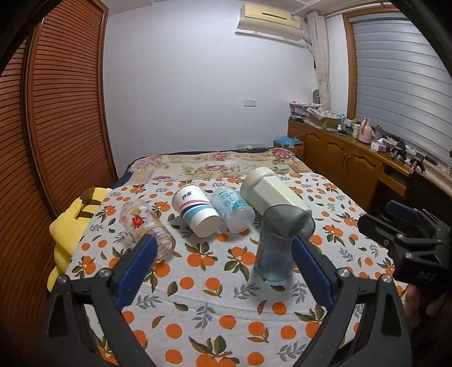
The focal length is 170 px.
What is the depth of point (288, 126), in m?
2.346
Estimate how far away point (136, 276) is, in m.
0.076
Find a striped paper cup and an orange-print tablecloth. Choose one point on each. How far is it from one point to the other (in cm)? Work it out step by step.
Striped paper cup: at (198, 212), depth ≈ 28.6 cm
Orange-print tablecloth: at (214, 304), depth ≈ 19.2 cm
Difference in the image plane ≈ 11.8 cm
Depth difference = 28.6 - 19.2 = 9.4 cm
Straight-line distance = sqrt(difference in the image plane^2 + depth difference^2) = sqrt(11.8^2 + 9.4^2) = 15.1 cm
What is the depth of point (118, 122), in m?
1.858
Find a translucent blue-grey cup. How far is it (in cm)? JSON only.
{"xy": [278, 242], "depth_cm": 18.1}
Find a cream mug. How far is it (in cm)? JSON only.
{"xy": [271, 190], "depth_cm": 30.9}
